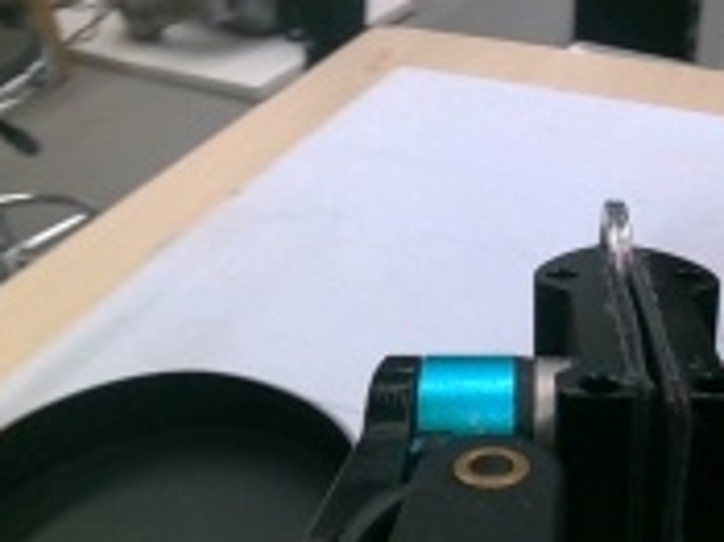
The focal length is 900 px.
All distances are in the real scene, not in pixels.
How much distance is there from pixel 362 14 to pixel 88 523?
4.143 ft

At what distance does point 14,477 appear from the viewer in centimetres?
34.8

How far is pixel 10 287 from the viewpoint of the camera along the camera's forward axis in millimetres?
509

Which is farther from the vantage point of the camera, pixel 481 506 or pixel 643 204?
pixel 643 204

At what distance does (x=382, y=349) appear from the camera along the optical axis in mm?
402

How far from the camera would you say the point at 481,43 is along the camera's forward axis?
730 mm

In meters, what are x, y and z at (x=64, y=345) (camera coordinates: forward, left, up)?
(0.432, 0.130, -0.033)

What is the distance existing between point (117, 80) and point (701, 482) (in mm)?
2400

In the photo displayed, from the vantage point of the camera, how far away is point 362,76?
0.692 meters

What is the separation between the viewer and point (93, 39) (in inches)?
98.54

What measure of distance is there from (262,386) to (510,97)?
1.083 feet

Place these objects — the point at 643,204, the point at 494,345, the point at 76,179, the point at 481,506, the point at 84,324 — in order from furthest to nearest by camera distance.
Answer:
1. the point at 76,179
2. the point at 643,204
3. the point at 84,324
4. the point at 494,345
5. the point at 481,506

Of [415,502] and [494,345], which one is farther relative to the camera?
[494,345]

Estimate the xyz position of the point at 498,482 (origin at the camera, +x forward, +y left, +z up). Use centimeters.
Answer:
(6.8, -1.1, -1.6)

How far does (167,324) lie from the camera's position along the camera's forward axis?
43.5 centimetres

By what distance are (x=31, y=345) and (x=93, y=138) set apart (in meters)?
1.726

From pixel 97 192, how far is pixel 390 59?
1304 mm

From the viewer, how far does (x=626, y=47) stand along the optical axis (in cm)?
215.5

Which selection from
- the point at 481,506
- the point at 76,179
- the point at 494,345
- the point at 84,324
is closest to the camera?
the point at 481,506

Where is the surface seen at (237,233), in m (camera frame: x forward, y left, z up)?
(0.494, 0.063, 0.019)

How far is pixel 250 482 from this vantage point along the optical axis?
345mm

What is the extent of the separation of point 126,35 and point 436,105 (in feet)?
6.805

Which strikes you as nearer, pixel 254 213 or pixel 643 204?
pixel 643 204
